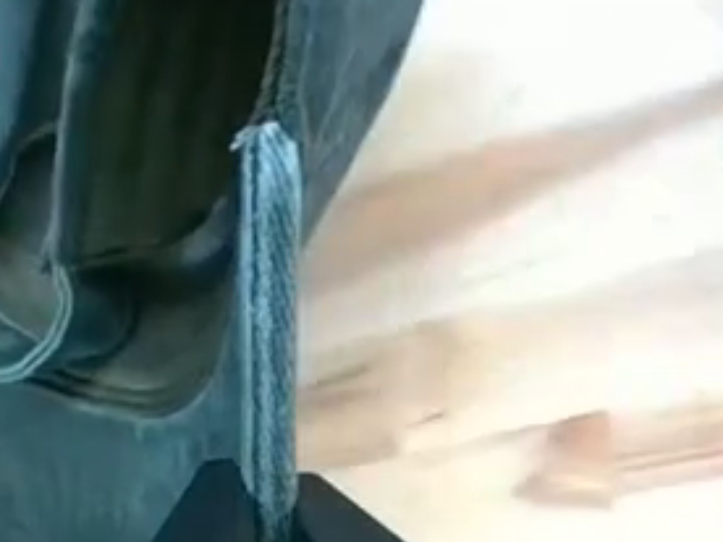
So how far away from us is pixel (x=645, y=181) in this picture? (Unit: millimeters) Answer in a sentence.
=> In camera coordinates, pixel (x=645, y=181) has a depth of 236 millimeters.
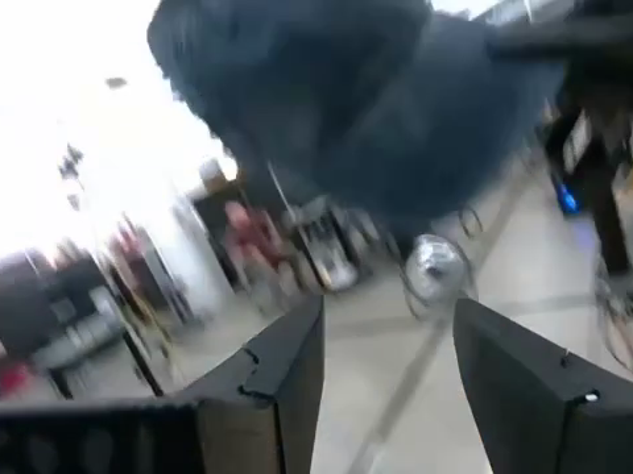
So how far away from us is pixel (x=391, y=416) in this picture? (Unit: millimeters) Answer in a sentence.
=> In camera coordinates, pixel (x=391, y=416) has a depth of 2375 millimeters.
